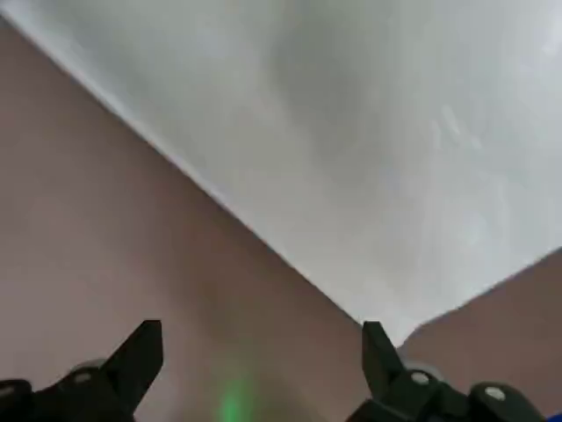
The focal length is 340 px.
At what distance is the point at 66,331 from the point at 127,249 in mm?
170

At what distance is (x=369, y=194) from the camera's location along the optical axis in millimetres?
315

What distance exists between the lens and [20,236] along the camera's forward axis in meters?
0.357

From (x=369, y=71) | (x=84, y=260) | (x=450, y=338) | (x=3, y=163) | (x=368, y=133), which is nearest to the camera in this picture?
(x=369, y=71)

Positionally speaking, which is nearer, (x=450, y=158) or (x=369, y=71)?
(x=369, y=71)

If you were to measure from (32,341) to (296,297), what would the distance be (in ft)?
1.160

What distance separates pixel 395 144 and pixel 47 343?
0.488 metres

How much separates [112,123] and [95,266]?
0.172 metres

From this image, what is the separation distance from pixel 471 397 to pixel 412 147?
0.230 meters

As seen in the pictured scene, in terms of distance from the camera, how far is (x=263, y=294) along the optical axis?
395 mm

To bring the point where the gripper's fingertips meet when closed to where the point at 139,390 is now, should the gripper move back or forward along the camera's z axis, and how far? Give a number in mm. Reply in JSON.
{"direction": "back", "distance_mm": 36}

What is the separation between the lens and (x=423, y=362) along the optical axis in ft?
1.441

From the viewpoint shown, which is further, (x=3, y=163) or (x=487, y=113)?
(x=3, y=163)

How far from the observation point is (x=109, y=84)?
0.269m

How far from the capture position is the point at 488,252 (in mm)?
350

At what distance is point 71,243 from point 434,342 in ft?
1.441

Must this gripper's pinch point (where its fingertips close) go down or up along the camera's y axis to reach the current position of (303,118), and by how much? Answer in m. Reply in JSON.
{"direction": "up", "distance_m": 0.130}

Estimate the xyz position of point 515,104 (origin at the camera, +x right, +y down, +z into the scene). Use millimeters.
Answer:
(187, -90, 272)

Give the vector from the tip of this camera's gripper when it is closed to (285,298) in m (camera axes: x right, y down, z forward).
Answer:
(0.012, 0.045, 0.241)

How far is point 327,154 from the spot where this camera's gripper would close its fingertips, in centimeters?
18.0

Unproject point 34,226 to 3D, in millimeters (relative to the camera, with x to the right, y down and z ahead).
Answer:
(-257, 11, 350)

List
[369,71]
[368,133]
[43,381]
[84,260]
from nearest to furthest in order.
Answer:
[369,71] < [368,133] < [84,260] < [43,381]

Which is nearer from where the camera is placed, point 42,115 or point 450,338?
point 42,115

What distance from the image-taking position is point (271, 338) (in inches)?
17.18

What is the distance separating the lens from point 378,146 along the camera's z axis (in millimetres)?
288

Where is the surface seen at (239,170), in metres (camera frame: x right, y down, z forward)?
(-0.039, -0.041, 0.306)

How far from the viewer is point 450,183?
1.004ft
